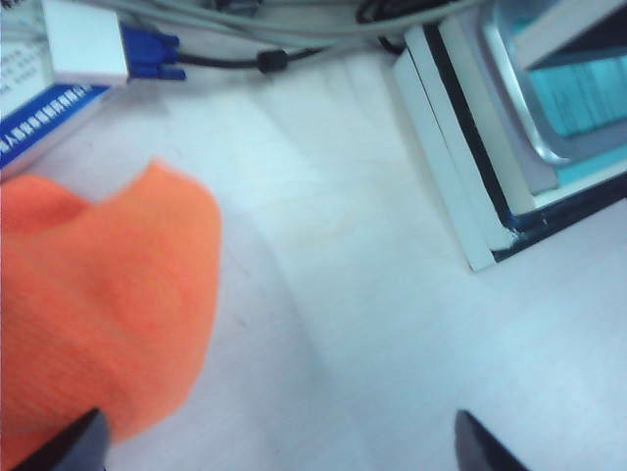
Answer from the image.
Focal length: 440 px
how about the spot at pixel (212, 333), is it farther than 670 mm from the camera
no
How much extra depth does the spot at pixel (450, 22) have over the spot at pixel (268, 451)?
approx. 88 mm
Which object has the greater depth, the spot at pixel (404, 63) or the spot at pixel (251, 238)?
the spot at pixel (404, 63)
Depth estimate for the spot at pixel (478, 202), please.
approx. 385 mm
